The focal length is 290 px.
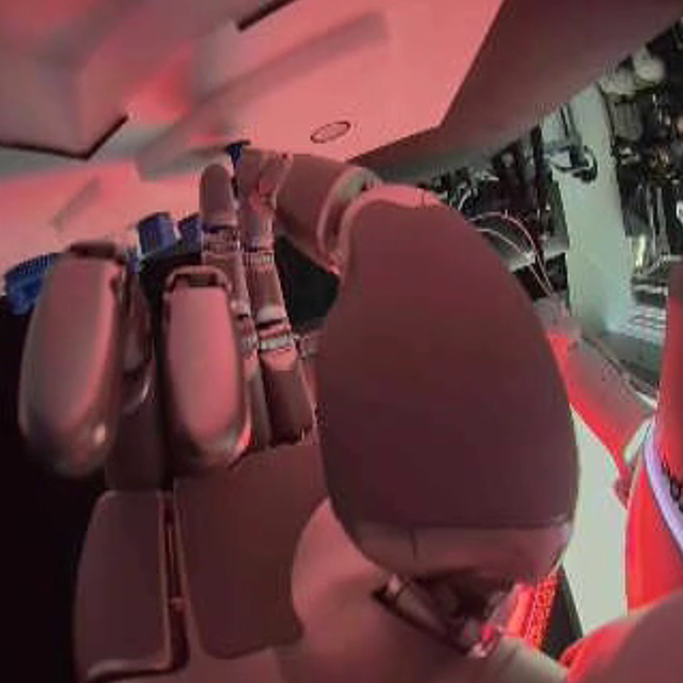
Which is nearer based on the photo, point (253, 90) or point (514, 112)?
point (253, 90)

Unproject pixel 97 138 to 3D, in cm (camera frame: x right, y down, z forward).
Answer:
(-5.7, -3.5, 4.5)

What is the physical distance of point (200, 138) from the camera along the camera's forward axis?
3.60 inches

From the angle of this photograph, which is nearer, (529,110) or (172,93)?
(172,93)

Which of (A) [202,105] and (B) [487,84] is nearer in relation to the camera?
(A) [202,105]

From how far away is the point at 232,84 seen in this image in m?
0.074

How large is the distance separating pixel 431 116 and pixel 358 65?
129 millimetres

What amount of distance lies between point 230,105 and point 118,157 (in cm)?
4.9

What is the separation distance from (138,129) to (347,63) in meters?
0.080

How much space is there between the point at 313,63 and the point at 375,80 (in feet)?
0.141

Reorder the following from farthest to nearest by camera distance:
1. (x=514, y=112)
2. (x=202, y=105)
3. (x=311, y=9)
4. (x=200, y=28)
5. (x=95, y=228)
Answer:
1. (x=514, y=112)
2. (x=95, y=228)
3. (x=202, y=105)
4. (x=311, y=9)
5. (x=200, y=28)

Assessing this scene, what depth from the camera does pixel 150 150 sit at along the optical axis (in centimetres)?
8.9

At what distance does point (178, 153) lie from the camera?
95 millimetres

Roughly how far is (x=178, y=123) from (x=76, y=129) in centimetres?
5.2

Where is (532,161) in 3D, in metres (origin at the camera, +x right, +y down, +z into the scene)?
(0.426, -0.293, 0.503)

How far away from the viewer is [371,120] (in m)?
0.153

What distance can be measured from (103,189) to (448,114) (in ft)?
0.798

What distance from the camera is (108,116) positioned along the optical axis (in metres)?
0.041

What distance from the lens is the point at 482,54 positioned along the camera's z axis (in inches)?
4.35

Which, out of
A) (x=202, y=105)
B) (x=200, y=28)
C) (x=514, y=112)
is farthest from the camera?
(x=514, y=112)

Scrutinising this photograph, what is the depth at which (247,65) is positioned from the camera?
68mm

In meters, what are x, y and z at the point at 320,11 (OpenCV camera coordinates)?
(-0.005, -0.072, 0.058)

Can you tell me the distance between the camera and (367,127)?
0.528ft
